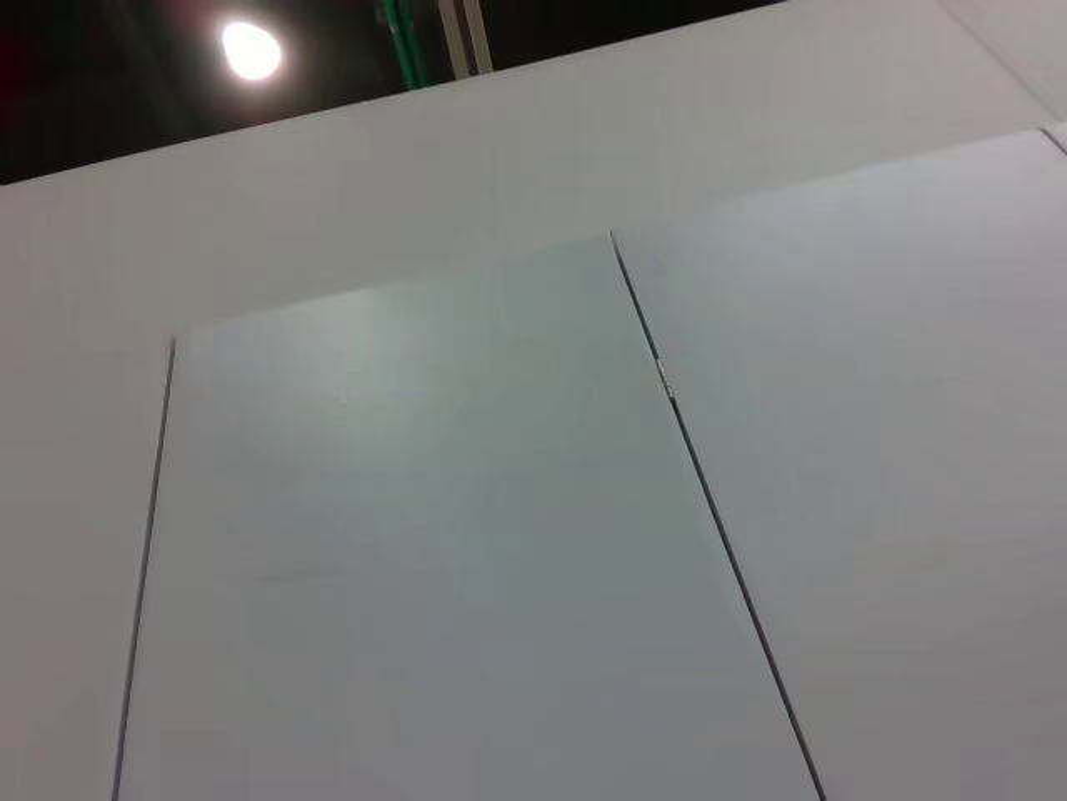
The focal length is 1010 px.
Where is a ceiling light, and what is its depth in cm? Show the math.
Pixel: (254, 50)
Opposite edges: (224, 50), (280, 50)
Span in the image = 280 - 224 = 56 px
Real span ~ 15.7 cm
Depth = focal length * real span / span in the image = 1010 * 15.7 / 56 = 283.2 cm
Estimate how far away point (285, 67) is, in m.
2.935
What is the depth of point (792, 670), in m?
0.594
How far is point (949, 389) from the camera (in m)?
0.728
